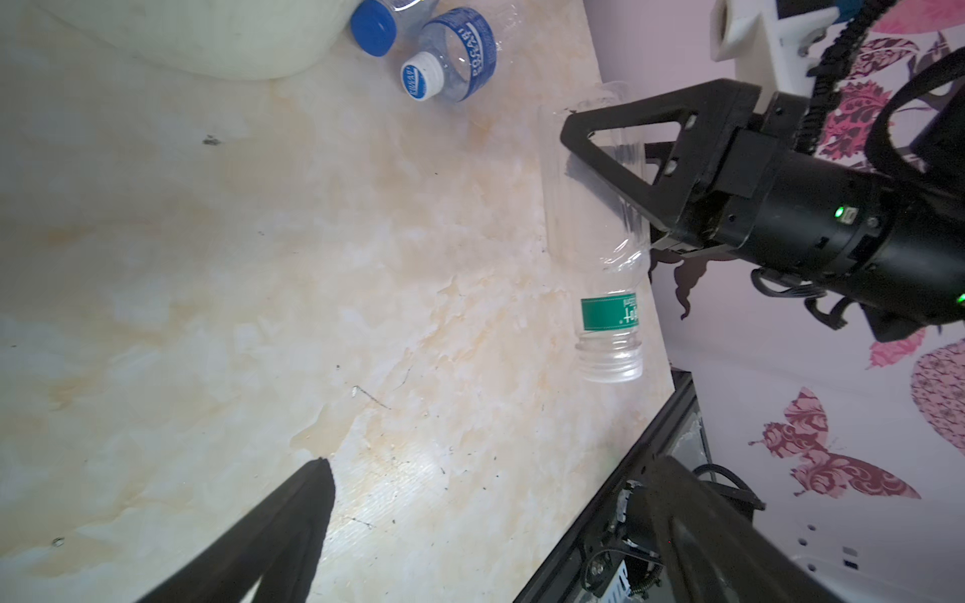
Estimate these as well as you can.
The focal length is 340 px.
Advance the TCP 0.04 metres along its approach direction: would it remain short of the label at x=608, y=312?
Yes.
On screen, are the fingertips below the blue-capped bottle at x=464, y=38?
Yes.
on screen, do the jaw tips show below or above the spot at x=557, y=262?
Below.
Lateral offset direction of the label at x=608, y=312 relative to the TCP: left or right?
Right.
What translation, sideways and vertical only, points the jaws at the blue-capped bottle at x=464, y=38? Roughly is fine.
0.02 metres to the left, then 0.14 metres up.
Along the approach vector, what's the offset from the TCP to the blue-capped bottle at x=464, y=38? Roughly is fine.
Roughly 0.28 metres.
